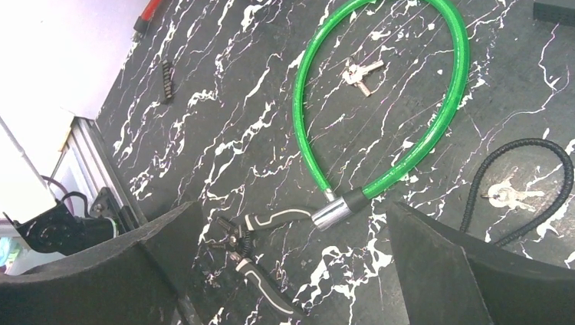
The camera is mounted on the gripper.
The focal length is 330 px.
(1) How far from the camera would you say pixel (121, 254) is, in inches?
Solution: 3.4 in
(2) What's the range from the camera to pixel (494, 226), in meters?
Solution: 0.264 m
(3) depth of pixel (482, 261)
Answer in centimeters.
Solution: 7.6 cm
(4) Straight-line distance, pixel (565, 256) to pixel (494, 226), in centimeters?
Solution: 4.9 cm
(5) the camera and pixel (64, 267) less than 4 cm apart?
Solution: no
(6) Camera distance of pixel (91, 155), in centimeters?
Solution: 69.2 cm
